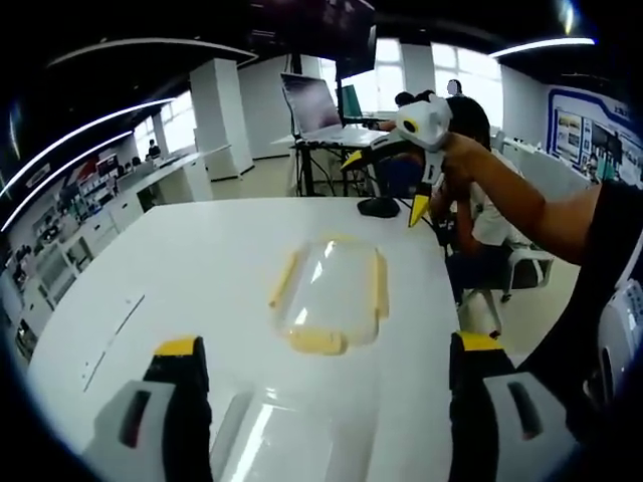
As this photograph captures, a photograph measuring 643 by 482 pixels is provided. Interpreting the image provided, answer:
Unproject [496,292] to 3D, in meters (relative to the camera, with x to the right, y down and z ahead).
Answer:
(1.115, 0.347, 1.030)

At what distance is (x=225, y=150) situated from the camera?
340.8 centimetres

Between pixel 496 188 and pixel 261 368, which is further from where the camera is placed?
pixel 496 188

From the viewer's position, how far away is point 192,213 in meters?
0.640

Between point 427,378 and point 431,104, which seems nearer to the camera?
point 427,378

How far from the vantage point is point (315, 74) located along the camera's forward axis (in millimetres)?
3342

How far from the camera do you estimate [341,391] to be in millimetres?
187

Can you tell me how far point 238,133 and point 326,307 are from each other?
14.399 ft

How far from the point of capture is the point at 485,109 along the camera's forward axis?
113.90 inches

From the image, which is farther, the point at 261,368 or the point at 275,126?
the point at 275,126

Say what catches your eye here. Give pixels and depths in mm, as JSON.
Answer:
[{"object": "white table", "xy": [181, 272], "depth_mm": 376}, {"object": "box", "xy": [331, 294], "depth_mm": 304}]

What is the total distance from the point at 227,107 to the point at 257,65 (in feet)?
4.669

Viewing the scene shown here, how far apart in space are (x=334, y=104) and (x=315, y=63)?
3848 millimetres

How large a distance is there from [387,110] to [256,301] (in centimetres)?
446.2

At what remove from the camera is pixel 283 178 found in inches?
126.69

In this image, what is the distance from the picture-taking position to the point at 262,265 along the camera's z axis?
375 millimetres

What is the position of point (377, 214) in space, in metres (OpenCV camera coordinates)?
(0.115, -0.059, 0.476)

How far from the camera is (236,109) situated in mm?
3410
